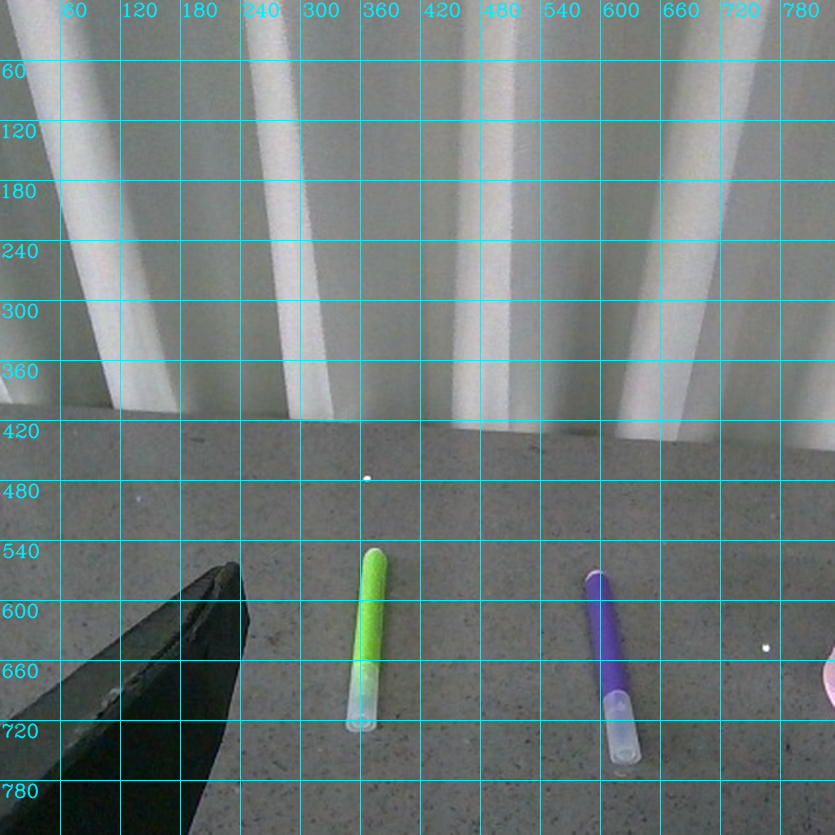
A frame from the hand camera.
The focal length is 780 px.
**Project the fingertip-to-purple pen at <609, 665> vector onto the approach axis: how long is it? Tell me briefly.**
Close to 0.243 metres.

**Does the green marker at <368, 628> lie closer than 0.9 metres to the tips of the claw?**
Yes

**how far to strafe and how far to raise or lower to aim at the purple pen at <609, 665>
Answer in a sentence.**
Move 0.065 metres to the right and 0.269 metres down to align with the purple pen at <609, 665>.

